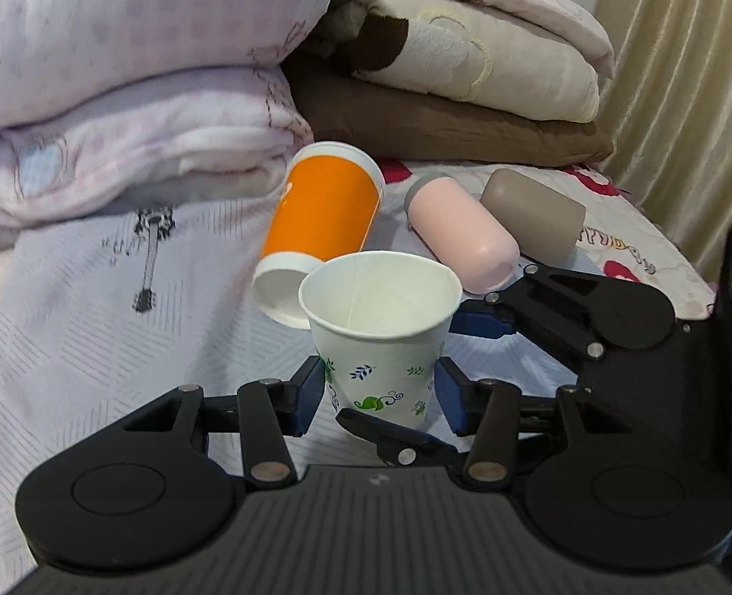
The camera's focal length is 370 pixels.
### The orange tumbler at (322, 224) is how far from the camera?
24.4 centimeters

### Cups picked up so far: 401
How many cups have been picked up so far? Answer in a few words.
401 cups

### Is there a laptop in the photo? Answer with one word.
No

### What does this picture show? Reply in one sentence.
A black gripper holds a white paper cup with a leafy print above a bed, with orange, pink and taupe containers lying behind it and folded bedding and pillows stacked at the back.

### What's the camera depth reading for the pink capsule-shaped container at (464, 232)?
29.7 centimeters

